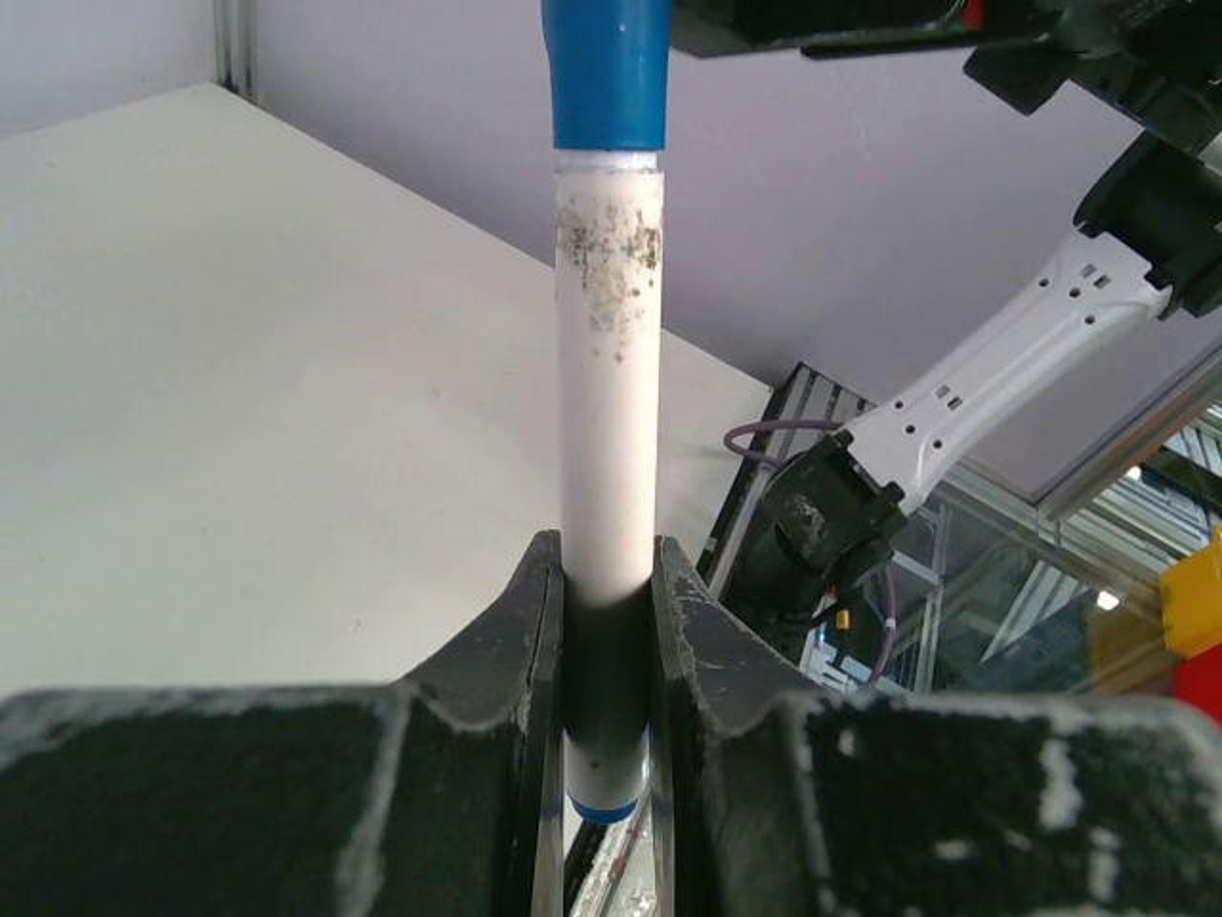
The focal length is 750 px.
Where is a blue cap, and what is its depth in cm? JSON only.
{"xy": [608, 79], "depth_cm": 8.6}
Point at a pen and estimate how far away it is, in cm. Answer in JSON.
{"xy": [608, 383], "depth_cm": 10.0}
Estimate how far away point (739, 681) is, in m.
0.078
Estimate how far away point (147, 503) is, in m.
0.463
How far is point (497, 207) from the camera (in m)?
0.830
